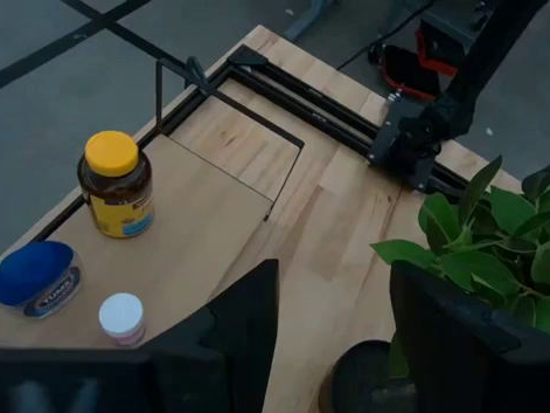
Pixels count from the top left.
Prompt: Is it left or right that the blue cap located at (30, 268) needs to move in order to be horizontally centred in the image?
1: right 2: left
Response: 1

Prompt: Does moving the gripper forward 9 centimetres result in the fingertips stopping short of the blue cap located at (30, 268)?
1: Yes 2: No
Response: 1

